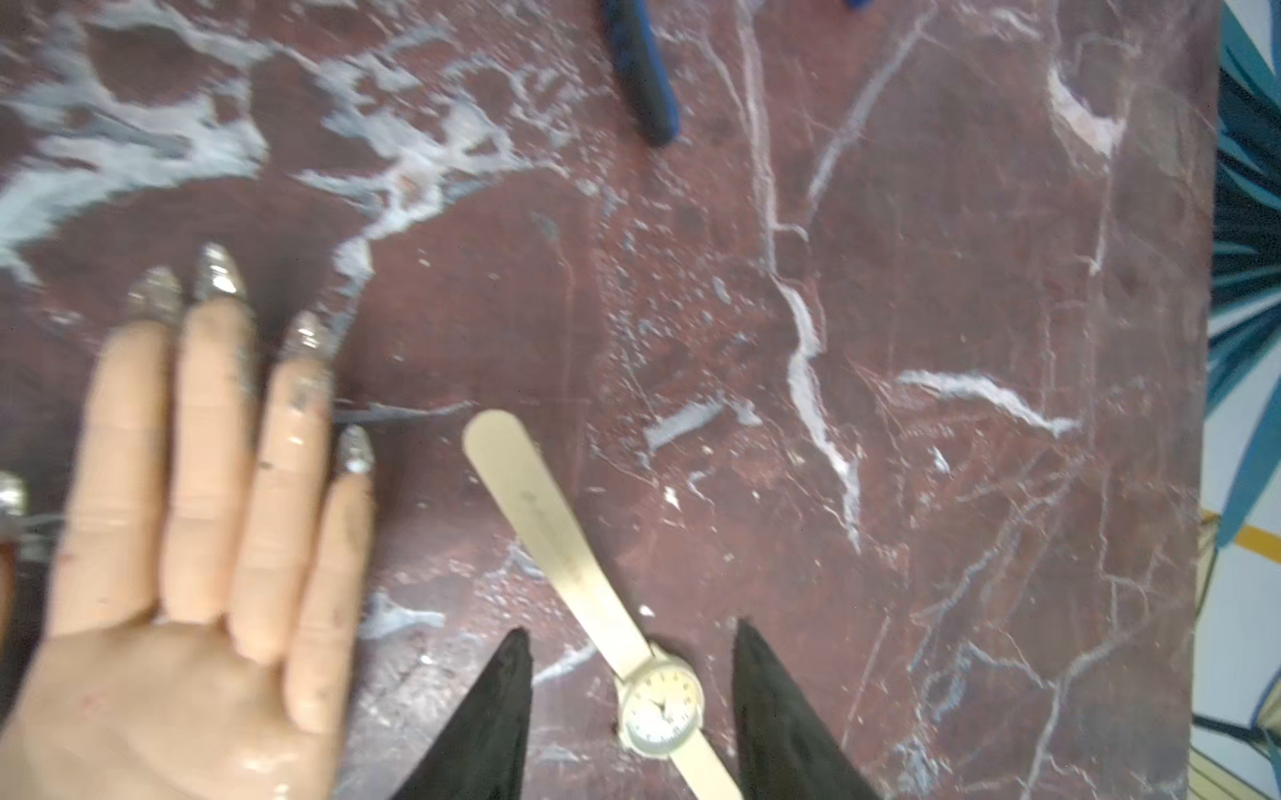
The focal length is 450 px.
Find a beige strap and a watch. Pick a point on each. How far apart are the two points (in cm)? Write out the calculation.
Beige strap: at (500, 448), depth ≈ 15.1 cm
Watch: at (660, 690), depth ≈ 16.5 cm
Gap across the image ≈ 10.1 cm
Depth gap = 16.5 - 15.1 = 1.4 cm
Total distance = √(gap across the image² + depth gap²) = √(10.1² + 1.4²) = 10.2 cm
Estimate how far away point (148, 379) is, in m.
0.108
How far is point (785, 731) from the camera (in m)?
0.067
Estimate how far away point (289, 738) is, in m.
0.108
